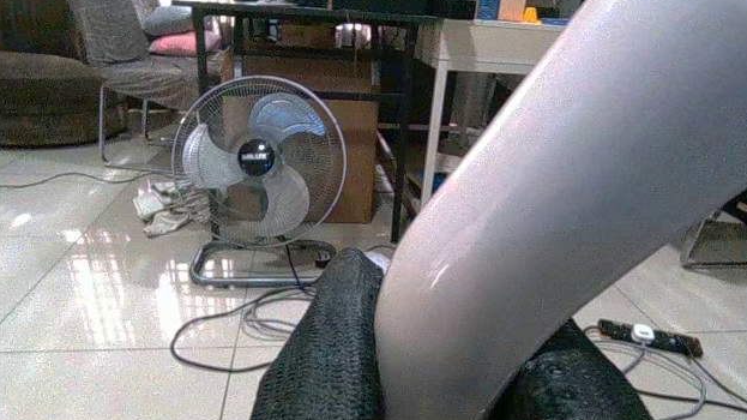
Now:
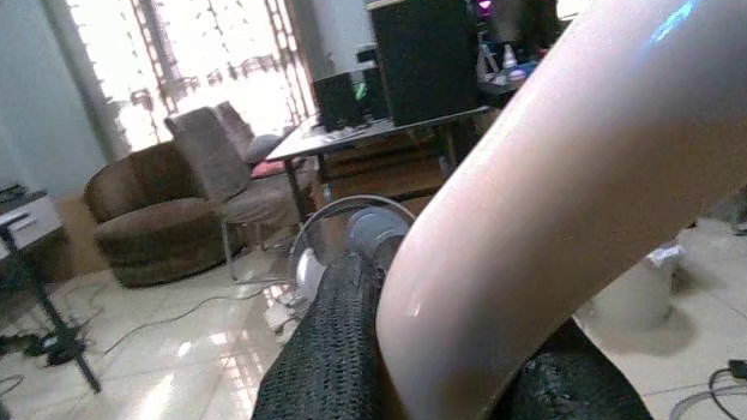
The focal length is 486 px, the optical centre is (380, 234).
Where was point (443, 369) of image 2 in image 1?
moved
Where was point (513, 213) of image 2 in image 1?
moved
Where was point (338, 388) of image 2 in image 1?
on the gripper
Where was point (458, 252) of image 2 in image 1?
moved
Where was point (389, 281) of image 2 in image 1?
on the gripper
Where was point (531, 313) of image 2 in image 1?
on the gripper
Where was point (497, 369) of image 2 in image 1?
on the gripper
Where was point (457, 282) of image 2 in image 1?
moved
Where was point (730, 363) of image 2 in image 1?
[600, 322]
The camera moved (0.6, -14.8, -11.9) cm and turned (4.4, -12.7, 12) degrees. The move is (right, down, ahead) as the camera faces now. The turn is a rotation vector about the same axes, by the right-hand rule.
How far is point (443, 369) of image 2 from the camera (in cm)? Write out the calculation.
Same point in image 1: it moved, so can't triangulate
Depth by eye ≈ 6.4 cm
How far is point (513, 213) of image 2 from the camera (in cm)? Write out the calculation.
Same point in image 1: it moved, so can't triangulate
Depth by eye ≈ 5.8 cm
